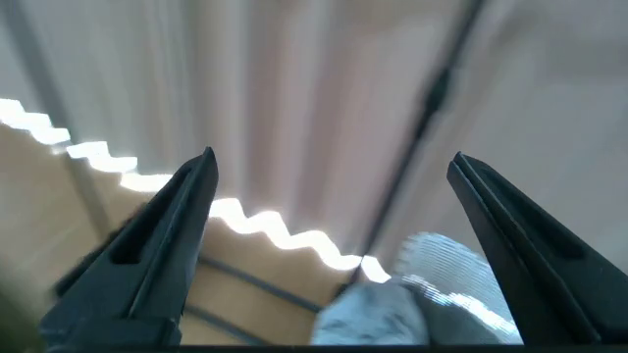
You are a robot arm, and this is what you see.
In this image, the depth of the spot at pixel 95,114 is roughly 101.8 cm.
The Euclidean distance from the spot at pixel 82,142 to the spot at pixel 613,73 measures 146.2 cm.
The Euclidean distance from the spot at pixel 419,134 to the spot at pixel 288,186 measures 43.4 cm.
